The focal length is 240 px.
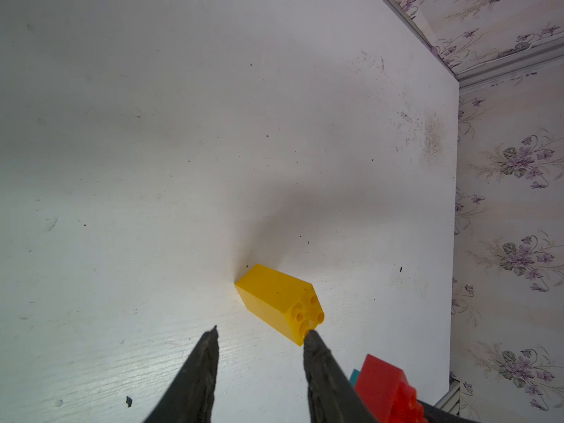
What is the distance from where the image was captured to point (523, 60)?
58.6 cm

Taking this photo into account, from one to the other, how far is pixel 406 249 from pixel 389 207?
98 mm

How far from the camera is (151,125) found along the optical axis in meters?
0.18

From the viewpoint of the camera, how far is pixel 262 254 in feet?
0.83

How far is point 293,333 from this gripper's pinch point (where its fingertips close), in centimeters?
9.0

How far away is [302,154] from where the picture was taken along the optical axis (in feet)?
0.94

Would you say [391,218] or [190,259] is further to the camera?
[391,218]

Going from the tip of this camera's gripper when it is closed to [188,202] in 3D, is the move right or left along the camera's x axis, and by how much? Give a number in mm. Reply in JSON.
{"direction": "left", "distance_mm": 74}

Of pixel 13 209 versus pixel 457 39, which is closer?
pixel 13 209

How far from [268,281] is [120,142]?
0.16 meters

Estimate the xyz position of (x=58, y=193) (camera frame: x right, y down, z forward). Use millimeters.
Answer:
(-149, -11, 145)

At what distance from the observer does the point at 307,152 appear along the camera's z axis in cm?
29.2

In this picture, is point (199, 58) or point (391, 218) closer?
point (199, 58)

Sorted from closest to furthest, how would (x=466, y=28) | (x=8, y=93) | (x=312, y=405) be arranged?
1. (x=312, y=405)
2. (x=8, y=93)
3. (x=466, y=28)

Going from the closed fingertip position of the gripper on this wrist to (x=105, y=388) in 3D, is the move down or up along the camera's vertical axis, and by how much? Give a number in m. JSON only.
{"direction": "down", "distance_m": 0.072}

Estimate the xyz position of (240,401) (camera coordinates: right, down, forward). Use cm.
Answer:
(-4.3, 18.0, 23.9)

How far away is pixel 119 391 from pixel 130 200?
136mm

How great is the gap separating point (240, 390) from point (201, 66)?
295mm

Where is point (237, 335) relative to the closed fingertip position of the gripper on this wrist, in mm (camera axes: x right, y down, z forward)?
(-38, 67, 139)

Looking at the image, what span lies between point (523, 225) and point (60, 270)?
2.740 ft

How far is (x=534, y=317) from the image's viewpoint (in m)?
0.58

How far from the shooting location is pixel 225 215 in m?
0.22

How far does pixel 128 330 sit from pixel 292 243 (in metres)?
0.17

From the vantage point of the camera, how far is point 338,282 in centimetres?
33.5

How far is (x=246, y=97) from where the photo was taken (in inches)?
9.28

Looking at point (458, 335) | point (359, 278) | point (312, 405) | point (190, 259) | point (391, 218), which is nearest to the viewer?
point (312, 405)

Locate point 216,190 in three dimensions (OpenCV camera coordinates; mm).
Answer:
(-62, -18, 217)
